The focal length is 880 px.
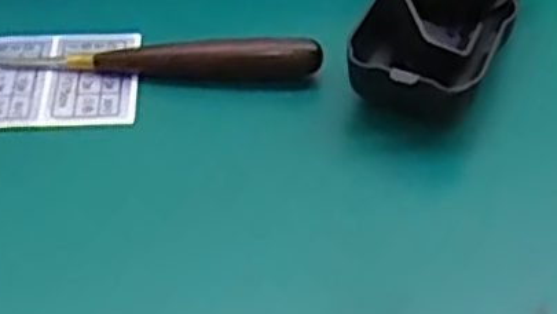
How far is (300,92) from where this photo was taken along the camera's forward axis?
1.161ft

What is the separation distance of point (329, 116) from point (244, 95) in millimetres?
37

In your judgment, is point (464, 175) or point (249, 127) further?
point (464, 175)

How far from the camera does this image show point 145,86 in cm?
34.4

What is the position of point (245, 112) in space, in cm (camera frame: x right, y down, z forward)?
(-1.3, -1.8, 35.1)

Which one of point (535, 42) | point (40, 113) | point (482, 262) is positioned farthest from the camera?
point (482, 262)

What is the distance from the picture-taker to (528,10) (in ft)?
1.432

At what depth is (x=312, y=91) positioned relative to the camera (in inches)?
14.00

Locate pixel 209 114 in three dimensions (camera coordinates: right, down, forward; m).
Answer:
(-0.027, -0.017, 0.349)

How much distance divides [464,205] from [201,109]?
7.51 inches

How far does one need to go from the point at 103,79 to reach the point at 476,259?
9.60 inches

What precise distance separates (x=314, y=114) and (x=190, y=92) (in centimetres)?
5.1

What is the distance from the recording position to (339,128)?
0.363 meters

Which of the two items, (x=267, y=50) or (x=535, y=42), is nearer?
(x=267, y=50)

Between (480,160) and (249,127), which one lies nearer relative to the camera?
(249,127)

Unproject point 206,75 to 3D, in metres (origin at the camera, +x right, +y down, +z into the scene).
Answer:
(-0.028, -0.032, 0.348)

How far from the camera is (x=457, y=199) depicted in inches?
18.72

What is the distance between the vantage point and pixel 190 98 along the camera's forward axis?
346mm

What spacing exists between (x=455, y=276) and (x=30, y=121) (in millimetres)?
259

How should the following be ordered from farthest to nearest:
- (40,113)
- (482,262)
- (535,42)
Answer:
1. (482,262)
2. (535,42)
3. (40,113)

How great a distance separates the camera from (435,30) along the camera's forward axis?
14.26 inches

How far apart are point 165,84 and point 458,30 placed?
0.124 m

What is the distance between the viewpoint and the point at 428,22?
1.182 ft
